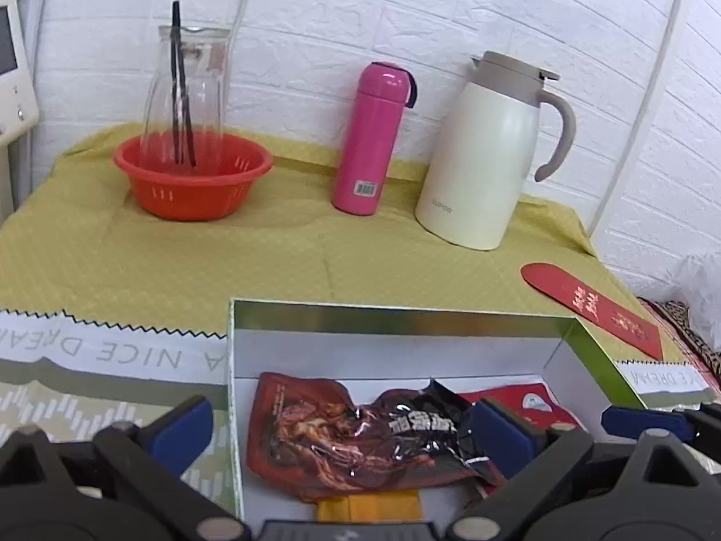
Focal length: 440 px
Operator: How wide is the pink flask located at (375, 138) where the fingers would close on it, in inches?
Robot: 2.5 inches
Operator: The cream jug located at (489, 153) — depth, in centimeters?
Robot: 50.5 centimeters
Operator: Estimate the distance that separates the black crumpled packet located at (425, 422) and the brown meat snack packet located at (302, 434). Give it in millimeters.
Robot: 78 millimeters
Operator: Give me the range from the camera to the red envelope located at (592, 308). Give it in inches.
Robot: 20.1 inches
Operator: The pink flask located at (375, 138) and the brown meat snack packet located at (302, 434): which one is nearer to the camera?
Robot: The brown meat snack packet
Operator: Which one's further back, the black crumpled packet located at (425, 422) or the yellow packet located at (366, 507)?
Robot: The black crumpled packet
